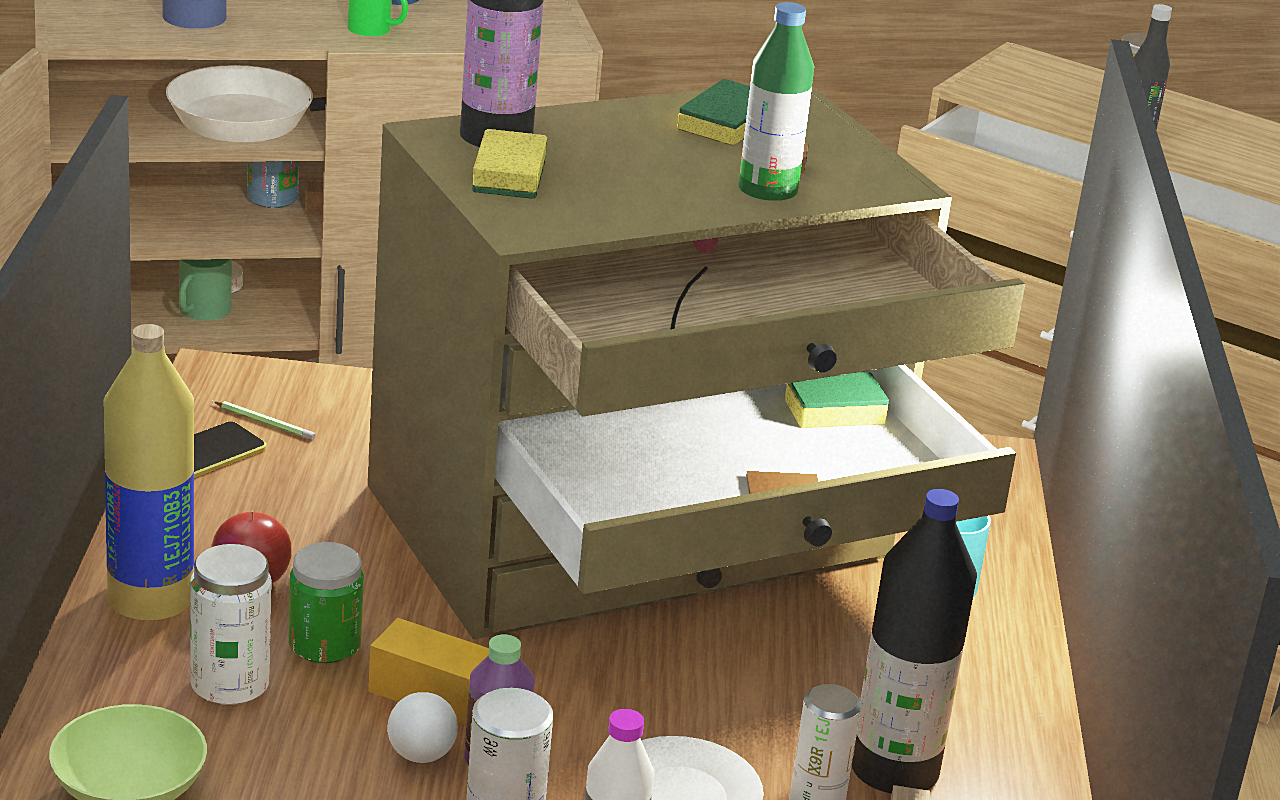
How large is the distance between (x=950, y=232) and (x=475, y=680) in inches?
90.07

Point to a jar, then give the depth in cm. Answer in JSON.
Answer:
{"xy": [325, 602], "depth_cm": 246.4}

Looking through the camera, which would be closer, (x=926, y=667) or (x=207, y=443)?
(x=926, y=667)

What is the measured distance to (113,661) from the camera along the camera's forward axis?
247.9 cm

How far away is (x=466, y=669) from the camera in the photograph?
2.426m

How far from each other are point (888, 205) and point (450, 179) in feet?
1.452

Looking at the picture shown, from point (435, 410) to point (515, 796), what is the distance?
45.9 cm

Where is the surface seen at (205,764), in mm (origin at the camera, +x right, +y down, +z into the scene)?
(-409, 343, 2352)

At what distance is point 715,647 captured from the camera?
2592 millimetres

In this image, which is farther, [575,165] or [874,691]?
[575,165]

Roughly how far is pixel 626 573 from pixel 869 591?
0.457 m

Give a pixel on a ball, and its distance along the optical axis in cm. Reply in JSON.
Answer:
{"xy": [422, 727], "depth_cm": 234.4}

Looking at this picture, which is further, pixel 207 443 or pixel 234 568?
pixel 207 443

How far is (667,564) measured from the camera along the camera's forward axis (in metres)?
2.355

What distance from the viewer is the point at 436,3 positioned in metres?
4.193

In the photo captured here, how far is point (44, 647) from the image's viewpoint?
2488 mm

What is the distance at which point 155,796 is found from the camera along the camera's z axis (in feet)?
7.348

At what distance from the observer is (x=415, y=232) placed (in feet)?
8.351

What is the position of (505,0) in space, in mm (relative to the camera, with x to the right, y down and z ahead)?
(-133, -396, 2478)
